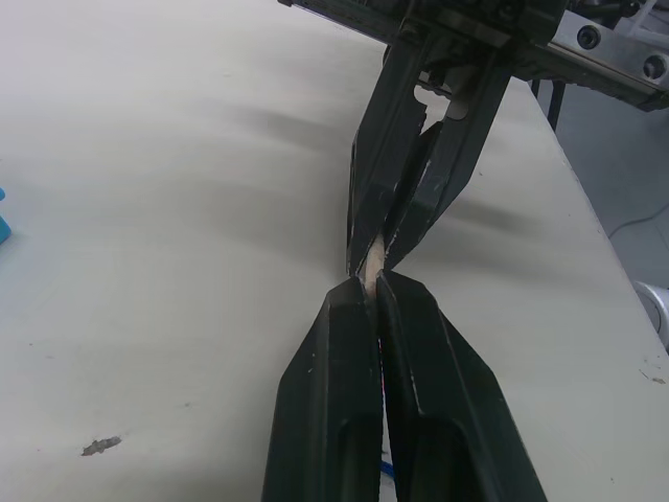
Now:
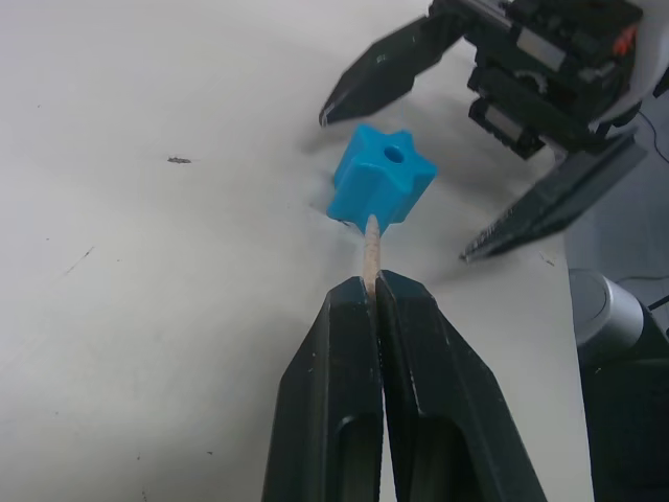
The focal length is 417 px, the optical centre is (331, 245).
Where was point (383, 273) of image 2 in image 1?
on the gripper
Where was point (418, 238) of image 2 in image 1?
hidden
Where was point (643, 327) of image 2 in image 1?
out of view
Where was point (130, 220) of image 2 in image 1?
out of view
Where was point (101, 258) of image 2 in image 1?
out of view
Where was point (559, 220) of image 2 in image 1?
moved
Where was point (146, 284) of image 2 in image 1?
out of view
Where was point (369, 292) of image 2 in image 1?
on the gripper
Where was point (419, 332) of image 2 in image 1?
on the gripper
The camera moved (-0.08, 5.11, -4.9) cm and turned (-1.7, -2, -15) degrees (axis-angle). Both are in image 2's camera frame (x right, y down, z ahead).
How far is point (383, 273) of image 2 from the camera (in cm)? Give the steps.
In image 1: it moves with the camera, so can't triangulate
Depth by eye ≈ 9.3 cm
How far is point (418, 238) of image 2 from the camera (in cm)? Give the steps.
In image 1: hidden, so can't triangulate
Depth by eye ≈ 16.7 cm
